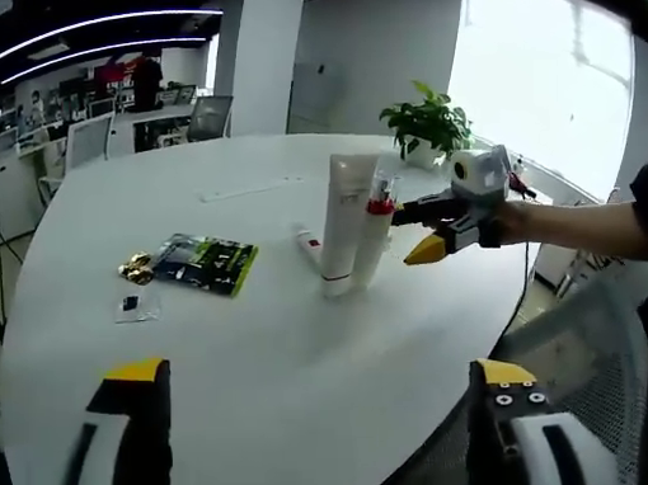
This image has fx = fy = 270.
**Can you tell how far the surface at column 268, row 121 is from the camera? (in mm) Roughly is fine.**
2836

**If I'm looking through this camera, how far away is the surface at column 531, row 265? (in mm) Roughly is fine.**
496

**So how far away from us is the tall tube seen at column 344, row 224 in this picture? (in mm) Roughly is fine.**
293

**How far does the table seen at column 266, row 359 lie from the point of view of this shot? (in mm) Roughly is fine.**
259

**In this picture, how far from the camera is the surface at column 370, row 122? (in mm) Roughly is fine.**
2839

